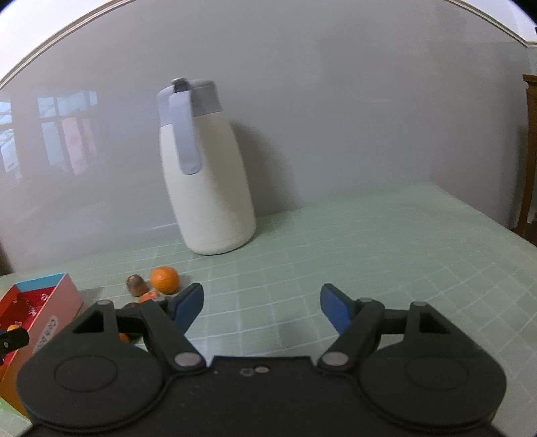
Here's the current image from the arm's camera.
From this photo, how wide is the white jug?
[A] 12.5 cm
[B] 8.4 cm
[A] 12.5 cm
